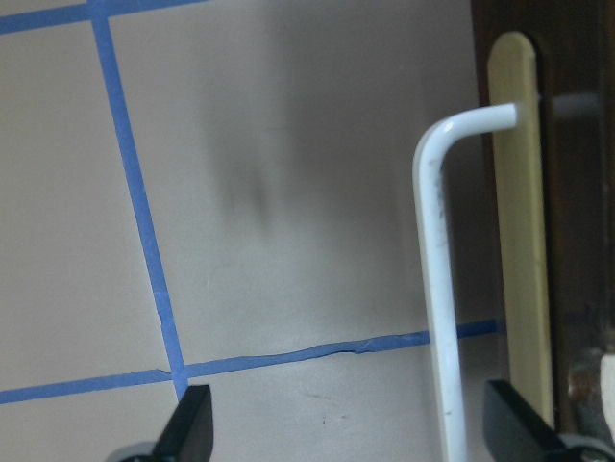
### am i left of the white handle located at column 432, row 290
yes

